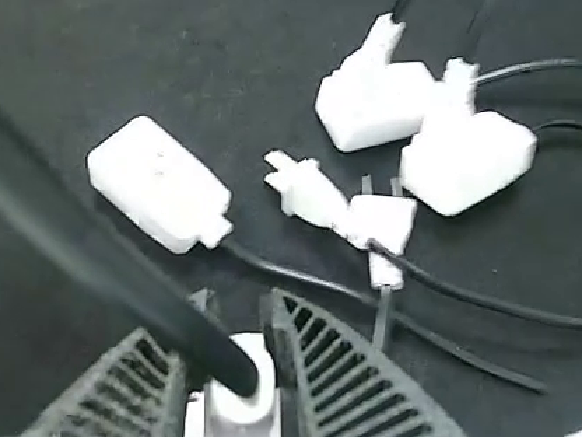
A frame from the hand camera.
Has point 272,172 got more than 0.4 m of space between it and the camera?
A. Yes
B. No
B
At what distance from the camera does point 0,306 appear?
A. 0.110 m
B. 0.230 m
B
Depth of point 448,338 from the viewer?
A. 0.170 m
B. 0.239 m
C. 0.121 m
B
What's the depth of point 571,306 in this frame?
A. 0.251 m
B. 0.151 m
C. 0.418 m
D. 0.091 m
A
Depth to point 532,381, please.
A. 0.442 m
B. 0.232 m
B
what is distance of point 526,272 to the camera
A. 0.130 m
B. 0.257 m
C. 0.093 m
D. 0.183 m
B
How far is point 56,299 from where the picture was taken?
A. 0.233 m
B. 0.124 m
A
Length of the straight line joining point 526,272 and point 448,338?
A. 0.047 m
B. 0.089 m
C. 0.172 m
A
